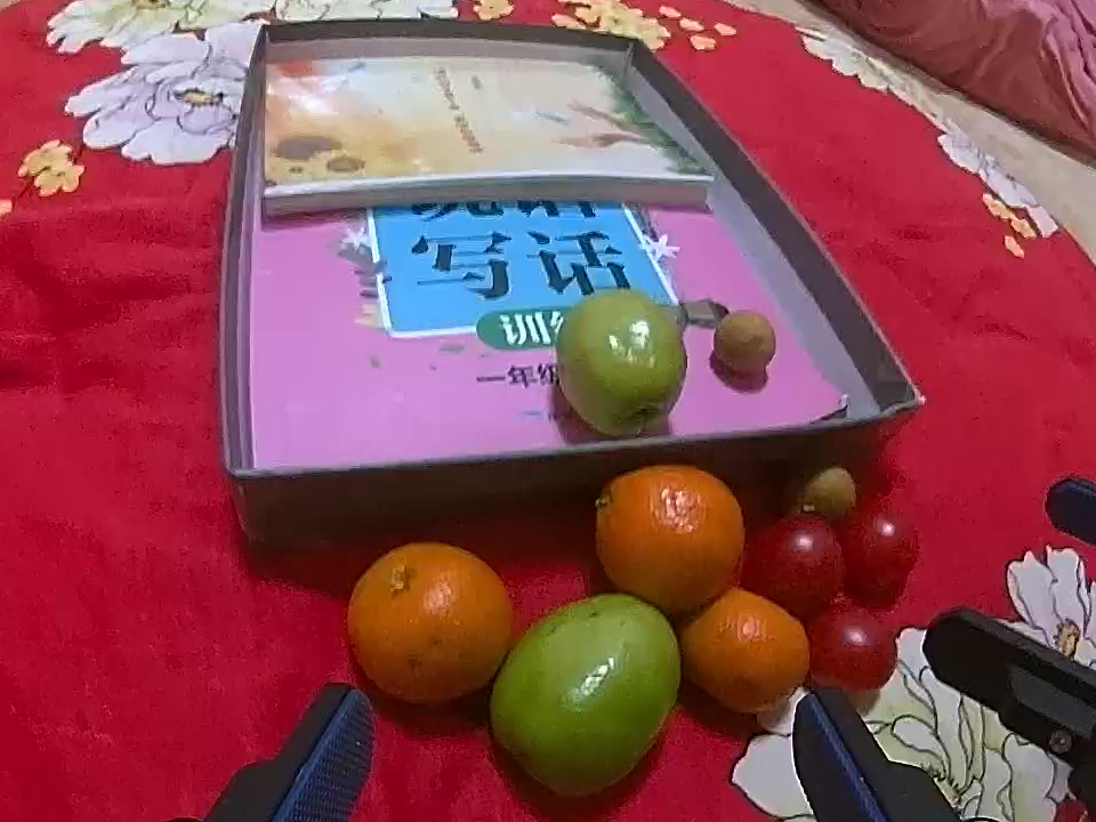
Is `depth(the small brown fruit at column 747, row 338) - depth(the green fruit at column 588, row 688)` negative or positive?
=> positive
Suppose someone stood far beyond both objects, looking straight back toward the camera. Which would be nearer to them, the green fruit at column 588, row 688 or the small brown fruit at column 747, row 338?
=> the small brown fruit
